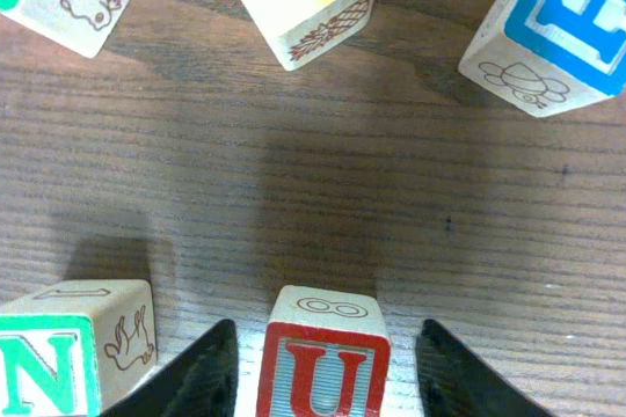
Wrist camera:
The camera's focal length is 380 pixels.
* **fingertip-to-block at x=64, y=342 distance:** 6.1 centimeters
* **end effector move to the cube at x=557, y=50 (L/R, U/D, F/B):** 5.2 centimeters right, 6.7 centimeters up, 1.9 centimeters forward
